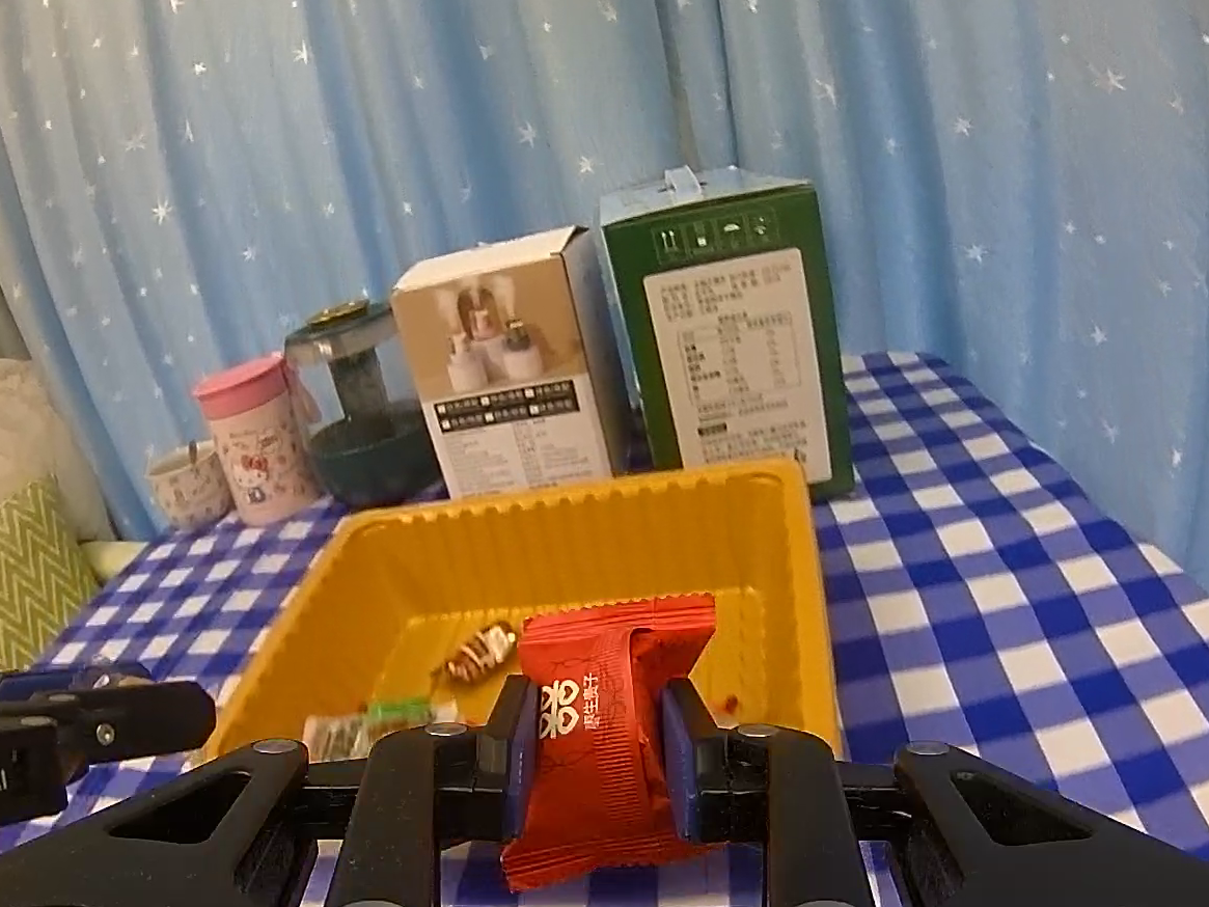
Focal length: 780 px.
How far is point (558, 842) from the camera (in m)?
0.131
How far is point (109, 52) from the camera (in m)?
0.798
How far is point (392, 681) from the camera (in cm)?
42.5
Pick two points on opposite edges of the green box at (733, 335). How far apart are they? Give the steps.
Physical span: about 12.5 cm
Edge pixels: (631, 353), (835, 318)
Span in pixels = sqrt((835 - 631)^2 + (353 - 318)^2) = 207 px
